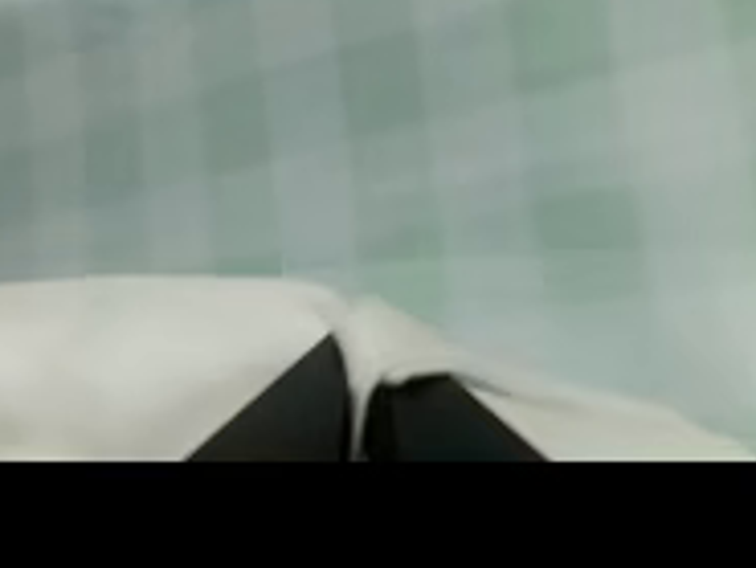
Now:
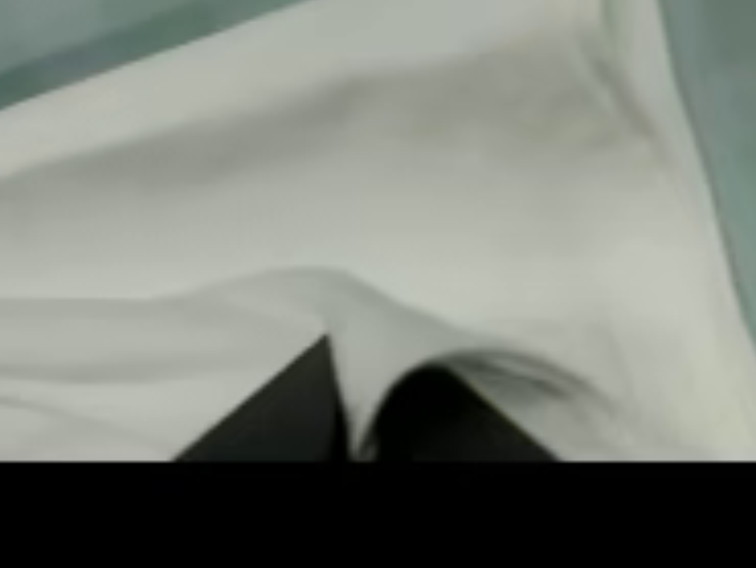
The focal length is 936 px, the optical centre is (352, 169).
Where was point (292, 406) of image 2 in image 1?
on the gripper
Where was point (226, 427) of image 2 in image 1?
on the gripper
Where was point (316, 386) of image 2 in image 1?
on the gripper
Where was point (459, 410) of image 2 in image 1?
on the gripper
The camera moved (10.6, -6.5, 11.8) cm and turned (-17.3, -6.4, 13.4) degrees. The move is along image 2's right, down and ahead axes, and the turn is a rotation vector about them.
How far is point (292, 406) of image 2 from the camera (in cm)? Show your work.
Same point in image 1: it moves with the camera, so can't triangulate
Depth ~ 14.9 cm
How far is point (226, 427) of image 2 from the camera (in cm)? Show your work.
Same point in image 1: it moves with the camera, so can't triangulate
Depth ~ 14.2 cm
